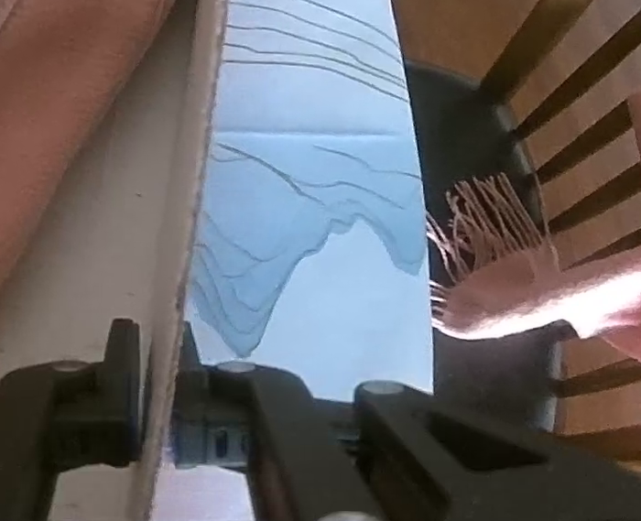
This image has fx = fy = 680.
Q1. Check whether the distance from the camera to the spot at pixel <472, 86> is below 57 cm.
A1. No.

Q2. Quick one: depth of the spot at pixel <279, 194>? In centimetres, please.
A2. Approximately 26.0 cm.

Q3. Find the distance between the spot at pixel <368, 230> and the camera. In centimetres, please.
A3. It's 26.5 cm away.

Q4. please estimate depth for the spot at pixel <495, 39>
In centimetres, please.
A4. Depth: 140.7 cm.

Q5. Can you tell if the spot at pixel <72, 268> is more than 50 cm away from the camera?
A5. No.

